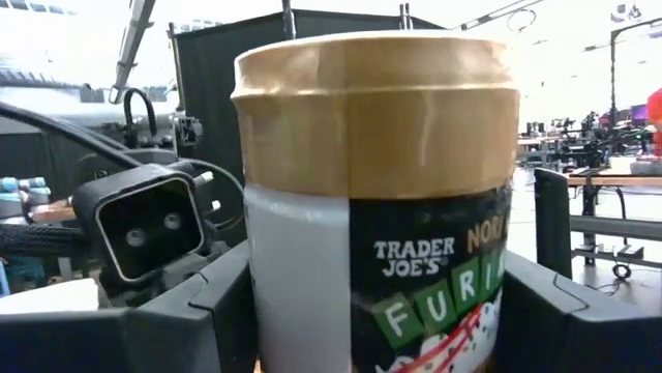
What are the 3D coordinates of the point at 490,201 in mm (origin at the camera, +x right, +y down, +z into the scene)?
(29, 2, 61)

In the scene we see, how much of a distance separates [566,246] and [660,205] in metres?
1.22

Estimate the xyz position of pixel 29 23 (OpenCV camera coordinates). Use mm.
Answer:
(-2666, -1454, 2922)

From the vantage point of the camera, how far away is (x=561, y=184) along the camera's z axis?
1.50 metres

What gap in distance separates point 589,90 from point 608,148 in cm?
195.8

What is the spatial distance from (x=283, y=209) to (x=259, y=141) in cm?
1.4

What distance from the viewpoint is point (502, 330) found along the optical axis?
0.08 metres

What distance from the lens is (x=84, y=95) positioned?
392.2cm

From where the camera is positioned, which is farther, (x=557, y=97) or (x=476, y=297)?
(x=557, y=97)

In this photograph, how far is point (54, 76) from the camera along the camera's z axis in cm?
361.4

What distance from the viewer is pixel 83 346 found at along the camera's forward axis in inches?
1.39

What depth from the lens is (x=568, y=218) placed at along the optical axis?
152.4 cm

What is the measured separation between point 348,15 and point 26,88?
162.63 inches

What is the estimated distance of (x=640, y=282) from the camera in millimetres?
2273

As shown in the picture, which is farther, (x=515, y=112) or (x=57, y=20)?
(x=57, y=20)

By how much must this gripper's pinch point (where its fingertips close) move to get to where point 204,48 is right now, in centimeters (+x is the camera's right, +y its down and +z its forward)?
(-52.5, -58.4, 123.1)

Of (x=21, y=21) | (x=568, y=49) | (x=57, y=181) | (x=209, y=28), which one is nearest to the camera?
(x=209, y=28)

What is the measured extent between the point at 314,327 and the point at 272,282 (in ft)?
0.04

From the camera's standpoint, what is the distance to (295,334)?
67 millimetres

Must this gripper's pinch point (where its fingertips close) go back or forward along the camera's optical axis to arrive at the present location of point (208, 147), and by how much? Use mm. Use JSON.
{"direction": "forward", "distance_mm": 1284}

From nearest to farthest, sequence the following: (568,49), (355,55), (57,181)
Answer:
(355,55) < (57,181) < (568,49)

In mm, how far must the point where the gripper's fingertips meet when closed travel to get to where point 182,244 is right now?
113

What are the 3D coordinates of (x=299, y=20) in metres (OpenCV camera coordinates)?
(-0.124, -0.648, 1.281)

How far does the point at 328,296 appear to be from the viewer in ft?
0.20

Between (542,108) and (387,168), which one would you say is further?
(542,108)

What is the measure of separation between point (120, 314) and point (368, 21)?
5.129 feet

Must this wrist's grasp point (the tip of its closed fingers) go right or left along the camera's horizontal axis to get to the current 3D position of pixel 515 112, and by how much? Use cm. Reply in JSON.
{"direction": "right", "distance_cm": 2.3}
